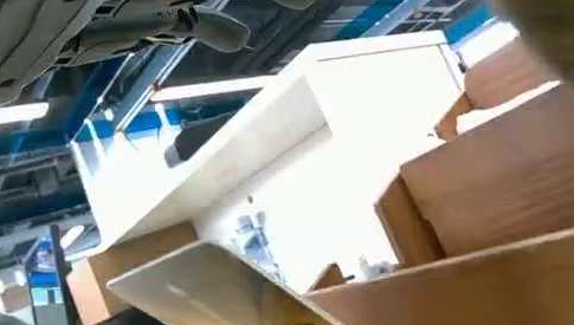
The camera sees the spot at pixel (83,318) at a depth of 38.5 inches.
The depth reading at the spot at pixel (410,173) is 7.0 inches.
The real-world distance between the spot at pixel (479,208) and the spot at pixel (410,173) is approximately 1.1 inches.
